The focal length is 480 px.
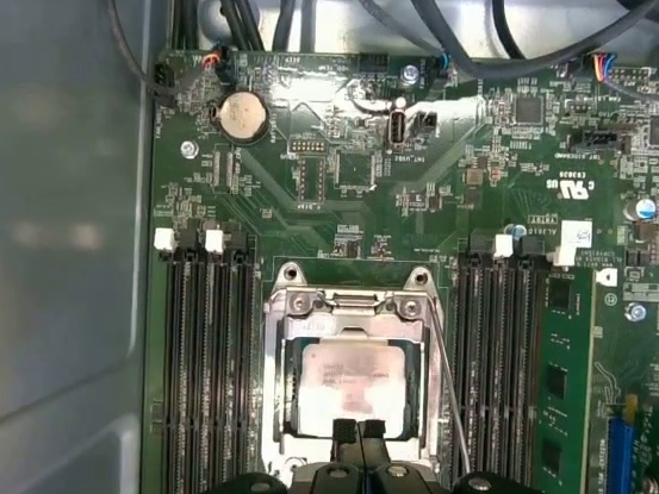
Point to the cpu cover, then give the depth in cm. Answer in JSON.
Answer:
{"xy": [354, 307], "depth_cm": 19.7}

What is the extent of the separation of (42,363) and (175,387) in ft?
0.230

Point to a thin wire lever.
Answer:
(449,383)

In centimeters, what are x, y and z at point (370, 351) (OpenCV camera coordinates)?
(1.7, 4.3, 19.4)

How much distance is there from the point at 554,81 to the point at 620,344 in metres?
0.117

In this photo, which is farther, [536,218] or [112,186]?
[536,218]

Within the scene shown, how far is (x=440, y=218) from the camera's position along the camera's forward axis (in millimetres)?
203

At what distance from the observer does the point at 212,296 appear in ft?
0.663

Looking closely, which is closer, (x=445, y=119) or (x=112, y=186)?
(x=112, y=186)

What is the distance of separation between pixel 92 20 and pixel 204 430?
16.3 cm

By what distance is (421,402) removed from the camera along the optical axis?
0.195 metres

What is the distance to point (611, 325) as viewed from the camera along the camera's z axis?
20.0 cm

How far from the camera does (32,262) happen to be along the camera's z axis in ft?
0.436

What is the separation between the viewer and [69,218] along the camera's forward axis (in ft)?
0.494

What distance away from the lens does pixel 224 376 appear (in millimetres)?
202

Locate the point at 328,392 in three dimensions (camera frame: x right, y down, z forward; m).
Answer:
(0.000, 0.060, 0.194)

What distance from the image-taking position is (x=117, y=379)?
0.609ft

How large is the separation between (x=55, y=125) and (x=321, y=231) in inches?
4.13
